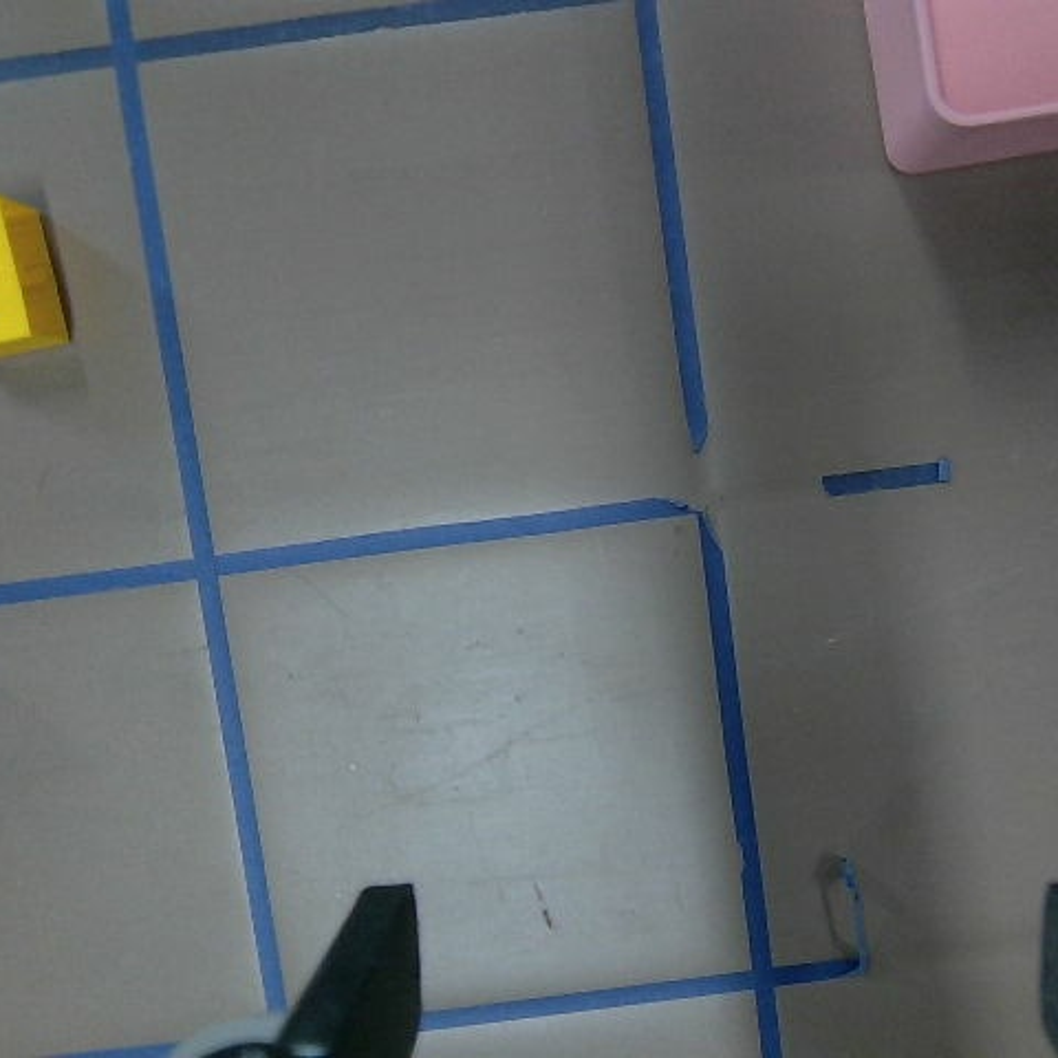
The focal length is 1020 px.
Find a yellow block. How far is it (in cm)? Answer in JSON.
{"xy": [5, 278], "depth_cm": 44.4}
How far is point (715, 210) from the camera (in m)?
0.474
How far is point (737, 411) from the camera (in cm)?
48.2
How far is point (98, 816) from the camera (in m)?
0.496
